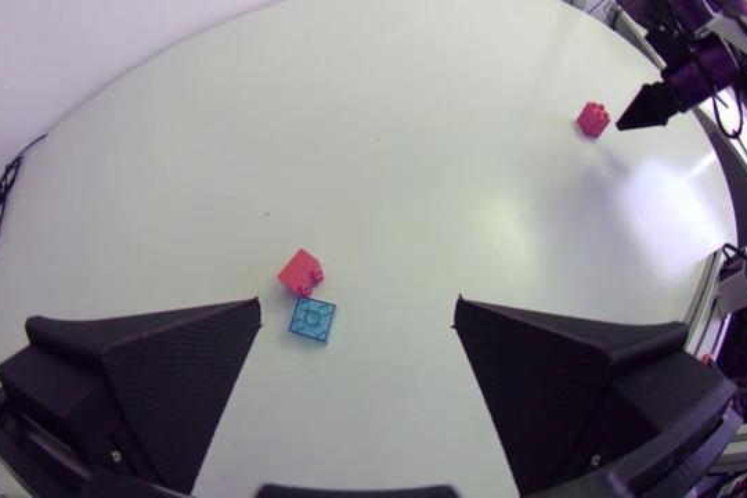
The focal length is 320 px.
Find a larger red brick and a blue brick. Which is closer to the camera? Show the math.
Larger red brick: pixel (592, 118), depth ~ 32.3 cm
Blue brick: pixel (311, 321), depth ~ 23.9 cm
Comparison: 23.9 < 32.3
Closer: blue brick
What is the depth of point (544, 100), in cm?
37.5
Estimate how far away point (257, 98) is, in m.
0.382
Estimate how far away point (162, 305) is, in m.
0.264
